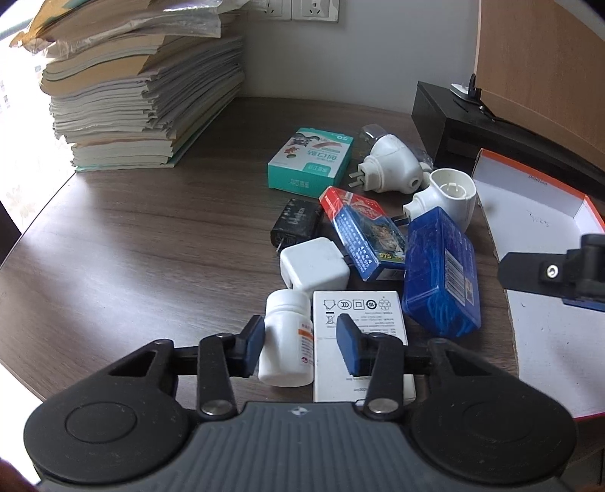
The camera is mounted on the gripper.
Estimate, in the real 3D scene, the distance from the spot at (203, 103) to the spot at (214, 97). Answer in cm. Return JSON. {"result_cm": 4.2}
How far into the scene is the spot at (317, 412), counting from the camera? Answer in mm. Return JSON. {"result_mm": 59}
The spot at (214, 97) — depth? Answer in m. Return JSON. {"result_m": 0.383}
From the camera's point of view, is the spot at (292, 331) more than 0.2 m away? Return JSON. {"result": false}
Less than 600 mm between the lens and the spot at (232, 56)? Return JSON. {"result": true}
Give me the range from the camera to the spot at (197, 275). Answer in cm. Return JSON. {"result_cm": 22.4}
